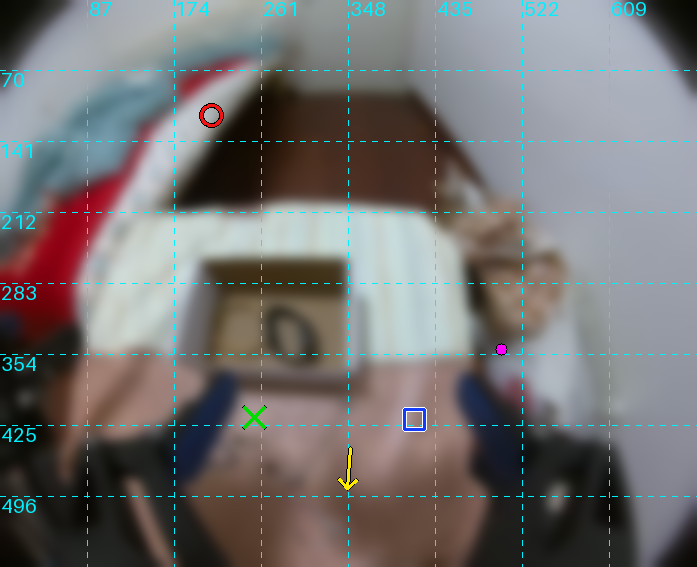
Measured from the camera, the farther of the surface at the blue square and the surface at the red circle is the surface at the red circle.
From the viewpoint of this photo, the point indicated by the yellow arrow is 22.8 centimeters away.
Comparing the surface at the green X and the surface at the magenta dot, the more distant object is the surface at the magenta dot.
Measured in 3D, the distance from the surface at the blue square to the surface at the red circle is 96.9 centimeters.
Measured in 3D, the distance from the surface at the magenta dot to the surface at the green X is 65.3 centimeters.
